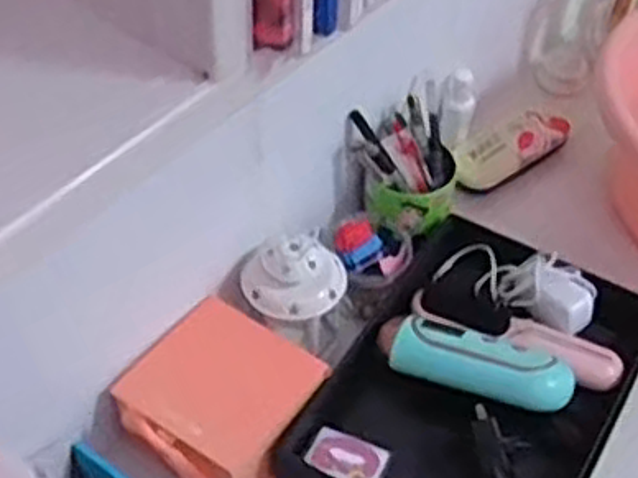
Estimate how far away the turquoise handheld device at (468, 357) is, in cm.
80.9
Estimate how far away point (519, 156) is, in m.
1.014
